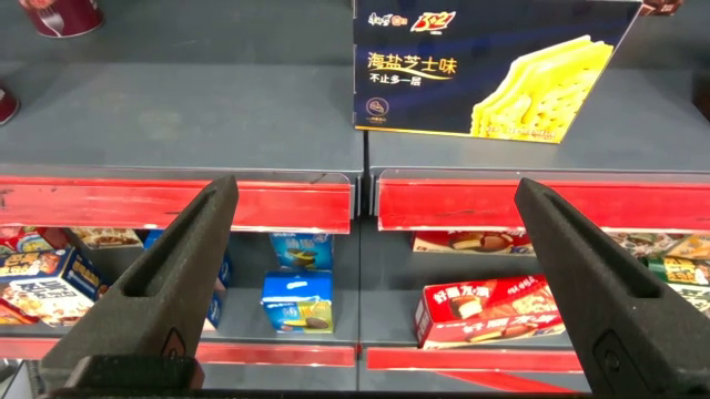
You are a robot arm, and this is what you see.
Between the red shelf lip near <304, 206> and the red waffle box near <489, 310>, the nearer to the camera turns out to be the red shelf lip.
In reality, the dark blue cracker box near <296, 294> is 9.7 cm wide.
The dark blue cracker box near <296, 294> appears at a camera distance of 50.3 cm.
